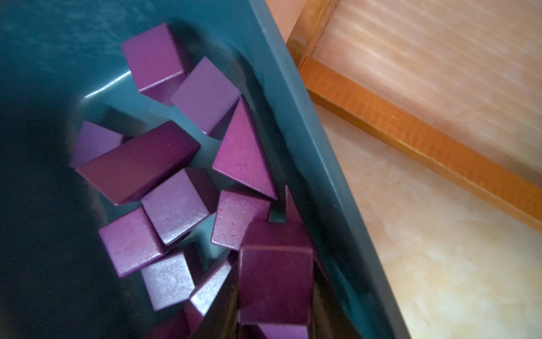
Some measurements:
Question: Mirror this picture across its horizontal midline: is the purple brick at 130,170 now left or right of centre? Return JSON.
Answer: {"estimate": "left"}

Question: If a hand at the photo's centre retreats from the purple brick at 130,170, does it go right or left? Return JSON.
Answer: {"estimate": "right"}

